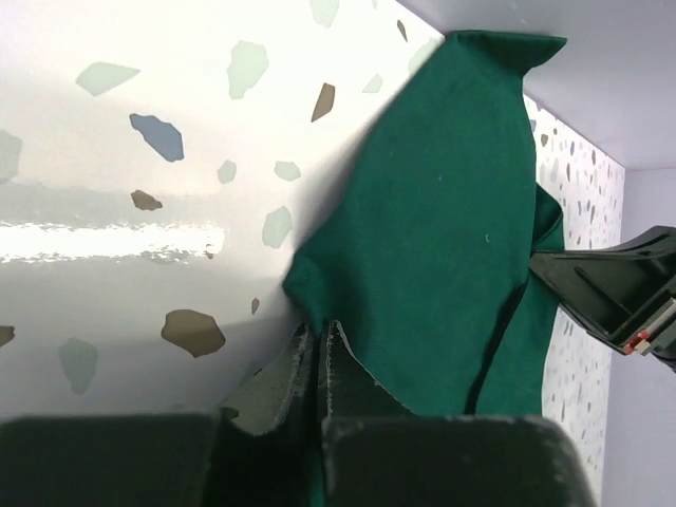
What's the distance to the spot at pixel [656, 83] from the camera position (m)?
Answer:
around 0.290 metres
I want to know how far the spot at pixel [18, 146] is from the camera. [m]
Answer:
around 0.087 metres
Which is at a greater distance from the camera, the spot at pixel [185, 43] or the spot at pixel [532, 183]?
Answer:
the spot at pixel [532, 183]
How far apart are the spot at pixel [185, 43] and the spot at pixel [194, 287] in real space, point to point (m)?
Answer:
around 0.068 metres
Where along the depth axis is the spot at pixel [194, 287], counting from the camera (m)?
Answer:
around 0.118 metres
Depth to the spot at pixel [294, 157], please. [m]
Answer:
around 0.143 metres
Can you tell if the spot at pixel [64, 115] is more than 0.2 metres away from the camera? (Y/N)
Answer:
N
